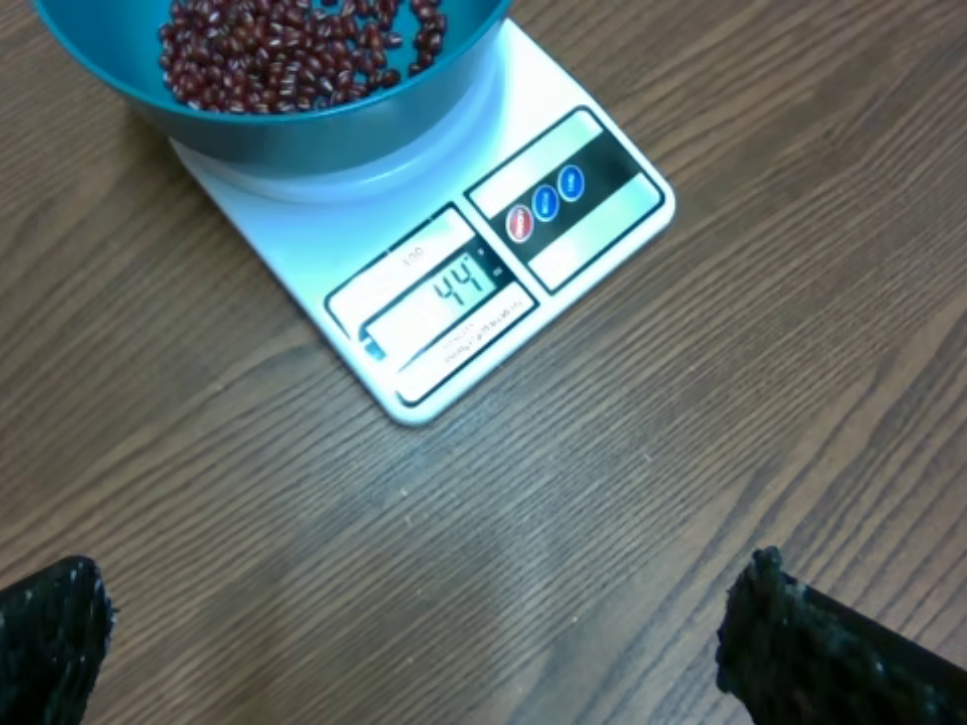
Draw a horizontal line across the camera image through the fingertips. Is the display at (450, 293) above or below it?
Above
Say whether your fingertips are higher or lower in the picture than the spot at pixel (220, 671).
Higher
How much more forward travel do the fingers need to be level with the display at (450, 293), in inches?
6.9in
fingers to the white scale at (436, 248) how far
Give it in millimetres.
185mm
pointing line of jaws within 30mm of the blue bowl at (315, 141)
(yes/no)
No
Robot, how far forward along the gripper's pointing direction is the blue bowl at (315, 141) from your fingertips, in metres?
0.144m
